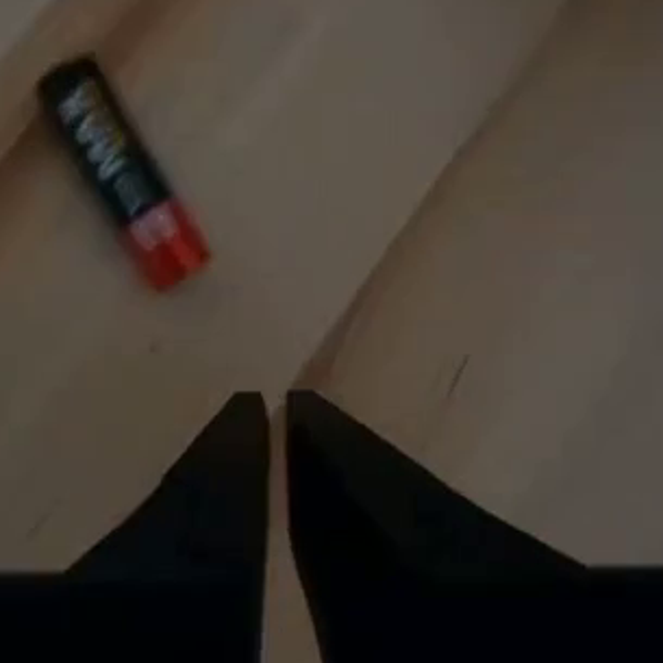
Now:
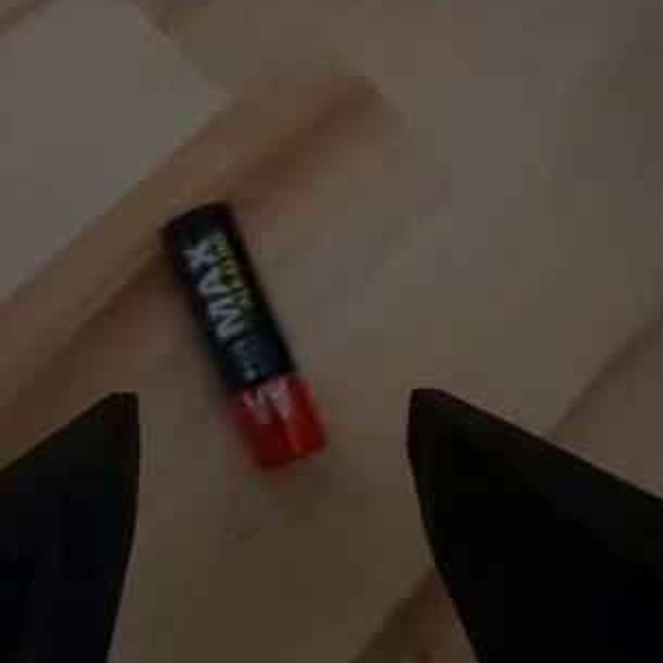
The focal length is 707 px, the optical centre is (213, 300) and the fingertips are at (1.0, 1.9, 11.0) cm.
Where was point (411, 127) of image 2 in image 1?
out of view
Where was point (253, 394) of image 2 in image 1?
[138, 225]
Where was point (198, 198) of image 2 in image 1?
[66, 57]
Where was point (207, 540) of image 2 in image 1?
[120, 356]
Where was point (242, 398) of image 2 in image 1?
[129, 231]
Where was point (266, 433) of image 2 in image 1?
[155, 258]
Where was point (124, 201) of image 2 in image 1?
out of view
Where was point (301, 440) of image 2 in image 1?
[187, 258]
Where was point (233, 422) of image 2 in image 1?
[125, 252]
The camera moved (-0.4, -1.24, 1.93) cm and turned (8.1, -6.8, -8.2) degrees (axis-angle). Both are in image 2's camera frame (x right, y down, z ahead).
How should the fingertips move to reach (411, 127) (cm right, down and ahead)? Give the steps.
In image 1: out of view, so can't triangulate
Depth by eye ≈ 15.1 cm
Right of the camera = (x − centre x) × depth ÷ focal length = (411 − 213) × 15.1 ÷ 707 = 4.2 cm
Down from the camera = (y − centre y) × depth ÷ focal length = (127 − 300) × 15.1 ÷ 707 = -3.7 cm
Offset = (right, down, depth) − fingertips = (4.2, -3.7, 15.1) − (1.0, 1.9, 11.0) = (3.2, -5.6, 4.1) cm
Between the fingers? no
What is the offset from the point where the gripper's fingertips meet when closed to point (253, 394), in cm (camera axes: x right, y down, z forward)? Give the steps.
In image 1: (138, 225)
Lens distortion: small
Corrected for the turn = (138, 225) rotated by (-8.1, 6.8, 8.2) degrees = (226, 321)
Disparity in y = 321 − 394 = -73 px
Pixels from centre = 321 − 300 = 21 px
Depth = (focal length × move down − pixels from centre × move ahead) ÷ disparity = (707 × (-1.24) − 21 × 1.93) ÷ (-73) = (-876.68 − 40.53) ÷ (-73) = -917.21 ÷ (-73) = 12.6 cm
Right of the camera = (x − centre x) × depth ÷ focal length = (253 − 213) × 12.6 ÷ 707 = 0.7 cm
Down from the camera = (y − centre y) × depth ÷ focal length = (394 − 300) × 12.6 ÷ 707 = 1.7 cm
Offset = (right, down, depth) − fingertips = (0.7, 1.7, 12.6) − (1.0, 1.9, 11.0) = (-0.3, -0.2, 1.6) cm
Between the fingers? no
